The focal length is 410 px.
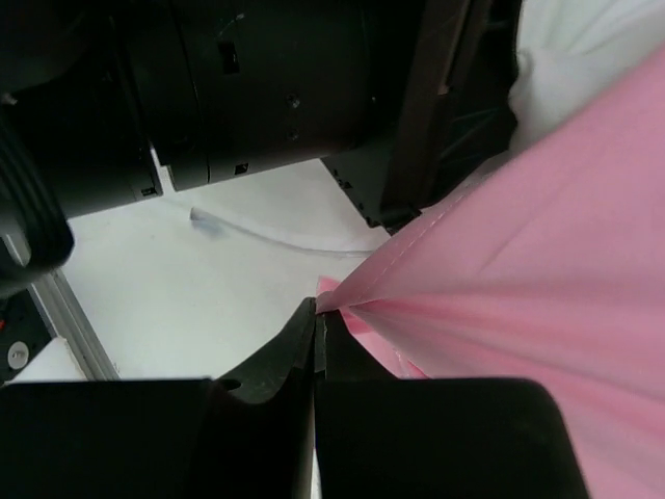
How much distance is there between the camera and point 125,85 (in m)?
0.083

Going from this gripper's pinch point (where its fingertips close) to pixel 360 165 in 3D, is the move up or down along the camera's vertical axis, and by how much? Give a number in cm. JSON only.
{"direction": "up", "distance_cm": 4.8}

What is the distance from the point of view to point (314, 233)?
382 millimetres

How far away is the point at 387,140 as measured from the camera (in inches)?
4.57

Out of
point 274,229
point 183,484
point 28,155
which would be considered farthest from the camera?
point 274,229

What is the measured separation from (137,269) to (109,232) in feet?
0.198

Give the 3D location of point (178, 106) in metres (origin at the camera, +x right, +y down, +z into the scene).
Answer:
(-0.035, -0.032, 0.091)

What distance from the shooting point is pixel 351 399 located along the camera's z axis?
3.3 cm

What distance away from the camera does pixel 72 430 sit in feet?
0.103

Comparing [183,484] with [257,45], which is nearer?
[183,484]

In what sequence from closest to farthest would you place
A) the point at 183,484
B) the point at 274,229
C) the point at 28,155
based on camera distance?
the point at 183,484
the point at 28,155
the point at 274,229

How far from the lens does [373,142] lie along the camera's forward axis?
0.122 metres

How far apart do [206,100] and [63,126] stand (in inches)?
1.15

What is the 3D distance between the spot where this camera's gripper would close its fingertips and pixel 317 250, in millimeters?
230

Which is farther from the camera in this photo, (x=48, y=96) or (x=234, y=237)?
(x=234, y=237)

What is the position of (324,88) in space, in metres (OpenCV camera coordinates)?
(-0.002, -0.039, 0.098)

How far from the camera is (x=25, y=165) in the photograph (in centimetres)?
7.4

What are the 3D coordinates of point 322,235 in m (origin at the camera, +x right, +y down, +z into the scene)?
(-0.011, -0.014, 0.379)

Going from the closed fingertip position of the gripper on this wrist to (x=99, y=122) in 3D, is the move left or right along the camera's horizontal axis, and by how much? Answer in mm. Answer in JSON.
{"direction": "left", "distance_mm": 43}

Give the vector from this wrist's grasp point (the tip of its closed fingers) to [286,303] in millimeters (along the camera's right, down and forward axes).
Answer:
(-39, 28, 227)

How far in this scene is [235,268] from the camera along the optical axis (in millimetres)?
397

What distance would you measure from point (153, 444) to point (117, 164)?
77 mm

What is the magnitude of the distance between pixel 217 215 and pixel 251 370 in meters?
0.351

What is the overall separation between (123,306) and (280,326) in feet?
0.583

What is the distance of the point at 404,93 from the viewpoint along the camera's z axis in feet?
0.331

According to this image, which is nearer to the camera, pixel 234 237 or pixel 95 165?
pixel 95 165

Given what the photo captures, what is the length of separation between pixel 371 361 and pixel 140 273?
39.8 centimetres
